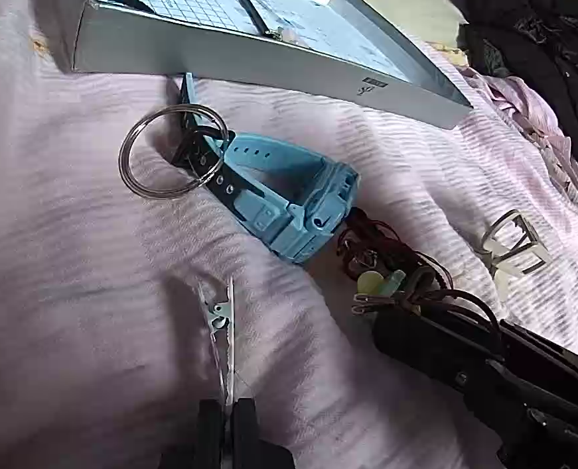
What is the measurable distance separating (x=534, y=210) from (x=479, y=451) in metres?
0.305

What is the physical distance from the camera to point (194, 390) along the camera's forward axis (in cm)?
11.1

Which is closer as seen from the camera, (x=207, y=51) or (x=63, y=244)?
(x=63, y=244)

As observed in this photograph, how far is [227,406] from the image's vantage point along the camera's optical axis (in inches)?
4.37

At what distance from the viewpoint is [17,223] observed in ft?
0.361

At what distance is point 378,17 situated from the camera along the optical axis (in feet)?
1.396

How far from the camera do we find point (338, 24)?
40.1 cm

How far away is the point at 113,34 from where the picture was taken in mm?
149

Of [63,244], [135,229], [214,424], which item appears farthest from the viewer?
[135,229]

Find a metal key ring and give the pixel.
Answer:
(164,152)

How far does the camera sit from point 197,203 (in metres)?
0.159

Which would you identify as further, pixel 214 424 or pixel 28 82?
pixel 28 82

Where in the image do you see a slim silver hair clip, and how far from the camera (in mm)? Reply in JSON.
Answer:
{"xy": [223, 324], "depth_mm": 128}

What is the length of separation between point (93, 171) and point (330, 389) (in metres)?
0.118

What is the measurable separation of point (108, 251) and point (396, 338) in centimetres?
10.8

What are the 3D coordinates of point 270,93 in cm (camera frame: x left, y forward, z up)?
(0.8, 22.8, 8.2)

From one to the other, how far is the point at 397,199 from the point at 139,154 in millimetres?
149

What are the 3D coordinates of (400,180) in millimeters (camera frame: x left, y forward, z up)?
(-71, 252, 36)

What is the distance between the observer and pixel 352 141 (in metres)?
0.248
